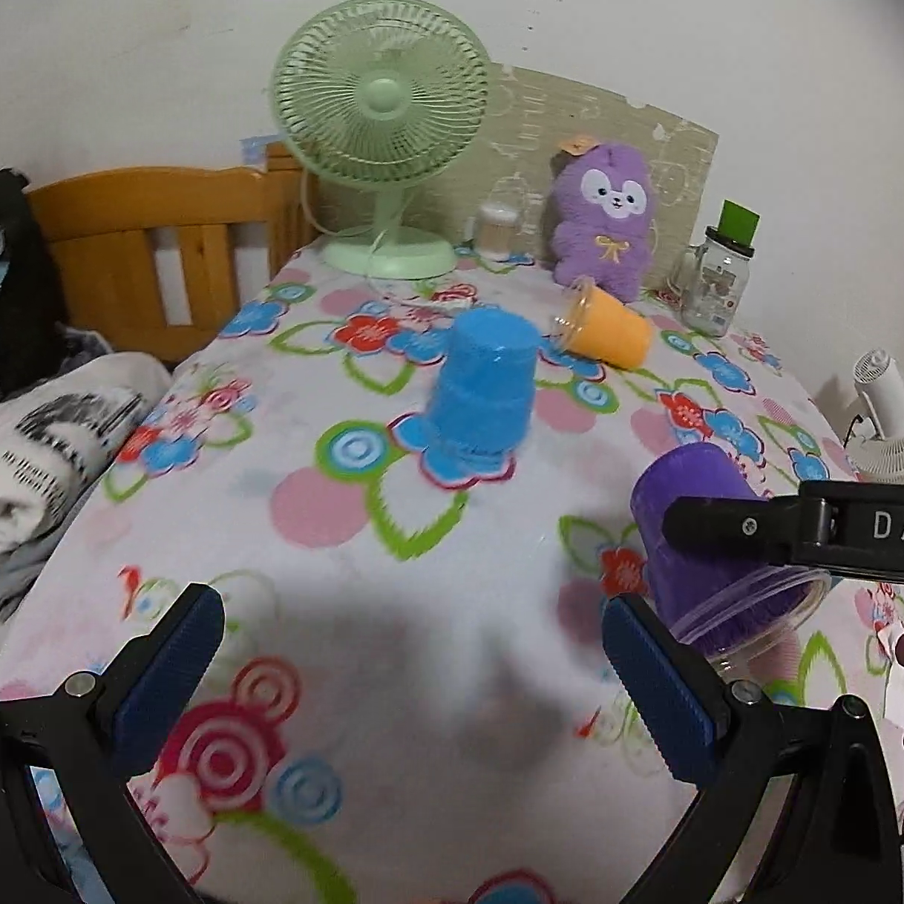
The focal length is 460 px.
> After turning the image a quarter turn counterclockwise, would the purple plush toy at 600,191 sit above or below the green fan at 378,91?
Above.
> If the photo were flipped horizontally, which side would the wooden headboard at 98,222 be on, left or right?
Right.
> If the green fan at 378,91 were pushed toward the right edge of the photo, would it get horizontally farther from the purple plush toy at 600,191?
No.
